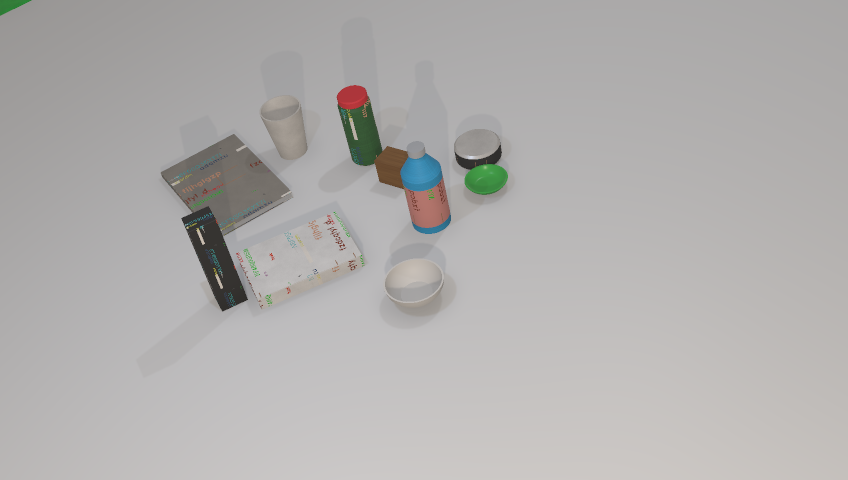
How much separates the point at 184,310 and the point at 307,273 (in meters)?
0.22

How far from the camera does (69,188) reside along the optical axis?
227.4cm

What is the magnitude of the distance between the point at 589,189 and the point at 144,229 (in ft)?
2.68

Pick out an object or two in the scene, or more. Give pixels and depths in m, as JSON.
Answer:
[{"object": "cup", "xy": [285, 125], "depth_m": 2.153}, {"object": "bottle", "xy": [425, 190], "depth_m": 1.941}]

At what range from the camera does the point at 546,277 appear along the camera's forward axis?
74.39 inches

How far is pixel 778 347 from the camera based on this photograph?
67.33 inches

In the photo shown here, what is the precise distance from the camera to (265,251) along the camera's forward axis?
2.01 m

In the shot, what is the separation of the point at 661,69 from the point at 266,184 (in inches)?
30.92

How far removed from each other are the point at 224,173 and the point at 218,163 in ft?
0.12

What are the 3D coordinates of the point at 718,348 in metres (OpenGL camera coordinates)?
(0.438, -0.161, -1.727)

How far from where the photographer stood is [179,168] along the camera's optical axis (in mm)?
2239

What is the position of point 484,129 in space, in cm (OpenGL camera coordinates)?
(11.1, 20.3, -213.5)

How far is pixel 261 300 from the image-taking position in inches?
76.07

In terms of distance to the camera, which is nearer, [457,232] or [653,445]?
[653,445]

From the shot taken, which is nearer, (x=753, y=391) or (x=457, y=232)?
(x=753, y=391)

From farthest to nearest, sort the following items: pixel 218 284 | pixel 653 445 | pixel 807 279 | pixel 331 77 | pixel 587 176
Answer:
pixel 331 77 → pixel 587 176 → pixel 218 284 → pixel 807 279 → pixel 653 445

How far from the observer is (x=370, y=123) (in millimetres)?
2110

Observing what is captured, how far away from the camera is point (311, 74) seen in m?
2.42
